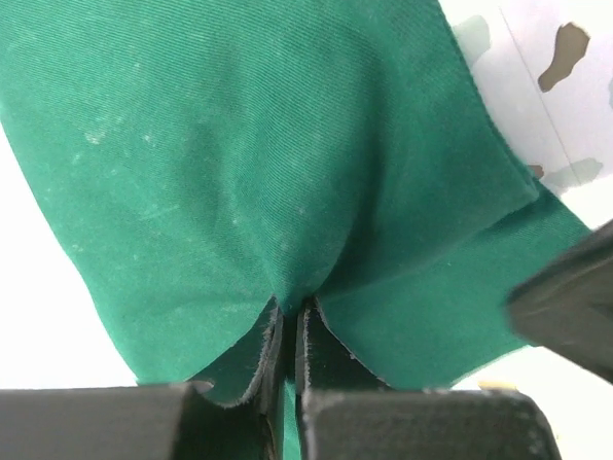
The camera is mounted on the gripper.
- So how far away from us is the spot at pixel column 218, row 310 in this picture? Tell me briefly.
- Somewhere near 18.2 centimetres.
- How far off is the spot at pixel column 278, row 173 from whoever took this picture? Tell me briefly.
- I'd say 13.7 centimetres.
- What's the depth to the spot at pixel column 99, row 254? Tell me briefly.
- Around 18.3 centimetres.
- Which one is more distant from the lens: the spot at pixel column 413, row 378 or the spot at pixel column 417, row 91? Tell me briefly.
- The spot at pixel column 413, row 378 is deeper.
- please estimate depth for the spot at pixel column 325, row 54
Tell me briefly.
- Maybe 12.4 centimetres.
